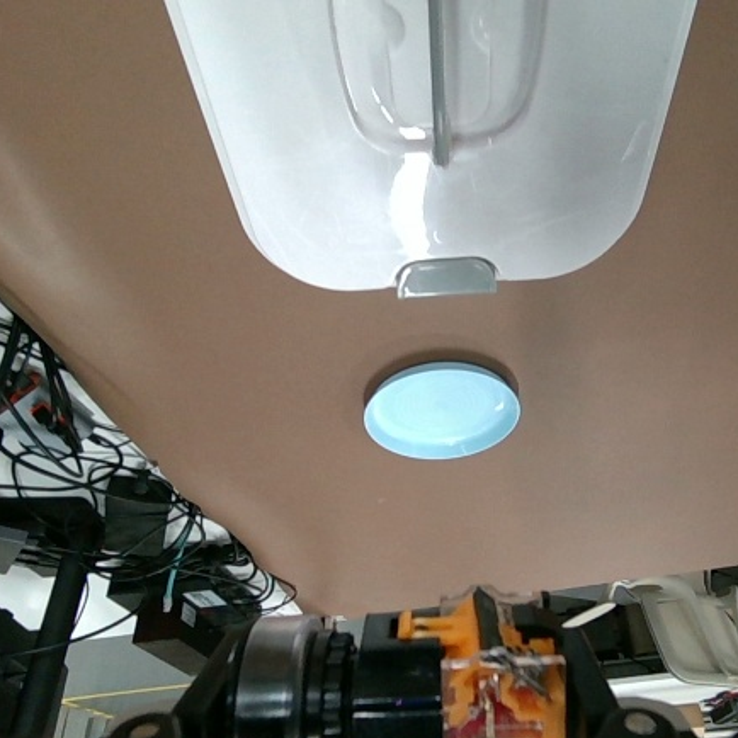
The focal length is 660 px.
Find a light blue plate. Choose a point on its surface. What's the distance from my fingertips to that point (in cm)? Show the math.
Where the fingertips would meet: pixel (405, 650), depth ~ 16.4 cm
Light blue plate: pixel (436, 408), depth ~ 80.0 cm
Ahead = object depth - fingertip depth = 80.0 - 16.4 = 63.6 cm
Right of the fingertips ~ -0.5 cm
Down from the fingertips ~ -6.2 cm
Straight-line distance = sqrt(ahead**2 + right**2 + down**2) = sqrt(63.6**2 + (-0.5)**2 + (-6.2)**2) = 63.9 cm
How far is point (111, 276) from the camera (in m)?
0.60
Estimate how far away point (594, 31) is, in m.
0.30
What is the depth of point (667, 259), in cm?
63.3
